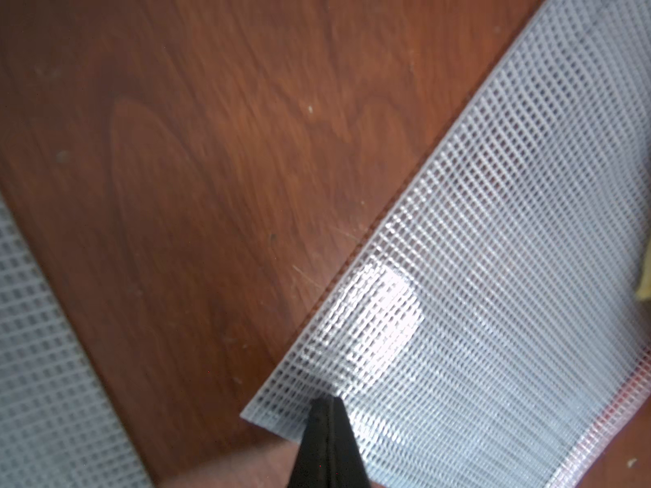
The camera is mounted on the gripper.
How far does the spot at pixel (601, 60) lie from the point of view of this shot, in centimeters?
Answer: 9.2 centimeters
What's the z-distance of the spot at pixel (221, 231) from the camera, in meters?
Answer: 0.079 meters
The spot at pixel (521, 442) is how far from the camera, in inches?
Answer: 4.8 inches
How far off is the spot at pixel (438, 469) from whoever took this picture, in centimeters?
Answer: 11.5 centimeters
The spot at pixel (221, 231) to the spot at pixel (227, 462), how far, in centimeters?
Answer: 7.5 centimeters
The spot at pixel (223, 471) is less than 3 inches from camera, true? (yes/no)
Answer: no
